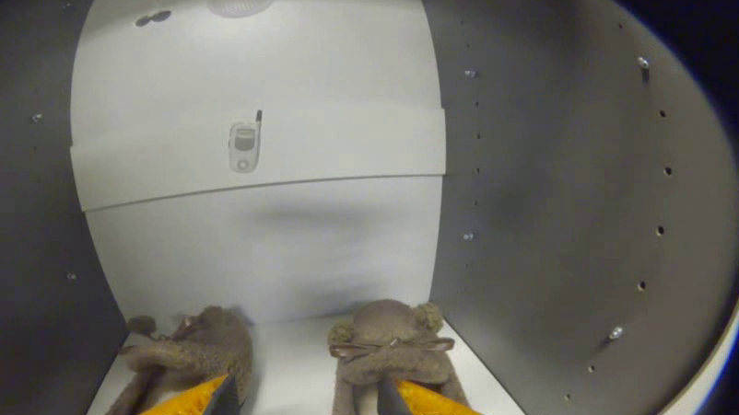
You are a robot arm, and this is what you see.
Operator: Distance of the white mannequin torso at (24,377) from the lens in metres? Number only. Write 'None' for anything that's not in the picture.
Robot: None
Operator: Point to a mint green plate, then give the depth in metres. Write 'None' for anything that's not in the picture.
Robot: None
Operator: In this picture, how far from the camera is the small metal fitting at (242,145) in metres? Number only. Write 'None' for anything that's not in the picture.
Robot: 0.226
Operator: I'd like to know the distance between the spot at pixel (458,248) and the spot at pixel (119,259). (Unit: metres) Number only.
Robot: 0.323
